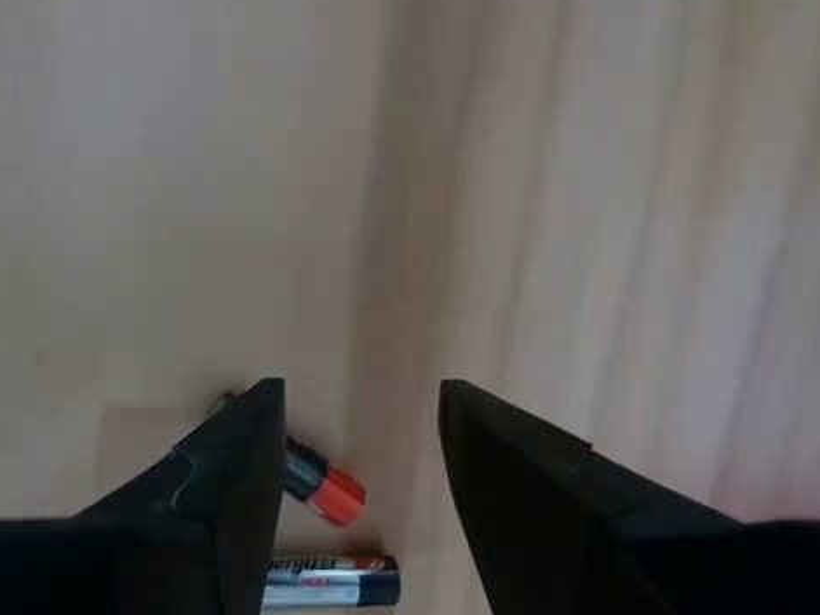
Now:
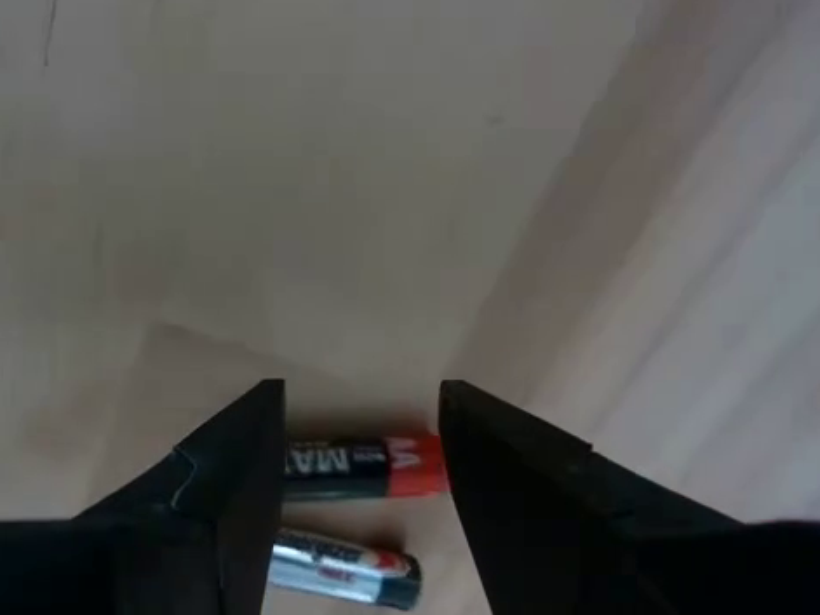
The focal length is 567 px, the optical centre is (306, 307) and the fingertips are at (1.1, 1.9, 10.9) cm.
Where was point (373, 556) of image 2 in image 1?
[349, 561]
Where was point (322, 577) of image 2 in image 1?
[304, 588]
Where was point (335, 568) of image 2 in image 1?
[314, 577]
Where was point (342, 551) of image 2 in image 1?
[318, 562]
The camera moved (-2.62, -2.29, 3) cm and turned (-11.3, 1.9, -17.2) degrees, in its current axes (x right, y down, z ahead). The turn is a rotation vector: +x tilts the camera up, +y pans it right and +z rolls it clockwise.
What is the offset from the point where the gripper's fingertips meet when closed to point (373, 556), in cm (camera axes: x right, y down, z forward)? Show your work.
Same point in image 1: (349, 561)
Lens distortion: small
Corrected for the turn = (349, 561) rotated by (11.3, -1.9, 17.2) degrees = (272, 436)
Disparity in y = 436 - 556 = -120 px
Pixels from centre = 436 - 307 = 129 px
Depth = (focal length × move down - pixels from centre × move ahead) / disparity = (567 × (-2.29) - 129 × 3) / (-120) = (-1298.43 - 387) / (-120) = -1685.43 / (-120) = 14.0 cm
Right of the camera = (x - centre x) × depth / focal length = (373 - 306) × 14.0 / 567 = 1.7 cm
Down from the camera = (y - centre y) × depth / focal length = (556 - 307) × 14.0 / 567 = 6.1 cm
From the fingertips = (right, down, depth) - fingertips = (1.7, 6.1, 14.0) - (1.1, 1.9, 10.9) = (0.6, 4.2, 3.1) cm
Between the fingers? no
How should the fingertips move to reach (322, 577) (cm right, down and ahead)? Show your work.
Same point in image 1: (304, 588)
Lens distortion: small
Corrected for the turn = (304, 588) rotated by (11.3, -1.9, 17.2) degrees = (225, 447)
Disparity in y = 447 - 577 = -130 px
Pixels from centre = 447 - 307 = 140 px
Depth = (focal length × move down - pixels from centre × move ahead) / disparity = (567 × (-2.29) - 140 × 3) / (-130) = (-1298.43 - 420) / (-130) = -1718.43 / (-130) = 13.2 cm
Right of the camera = (x - centre x) × depth / focal length = (322 - 306) × 13.2 / 567 = 0.4 cm
Down from the camera = (y - centre y) × depth / focal length = (577 - 307) × 13.2 / 567 = 6.3 cm
From the fingertips = (right, down, depth) - fingertips = (0.4, 6.3, 13.2) - (1.1, 1.9, 10.9) = (-0.7, 4.4, 2.3) cm
Between the fingers? no
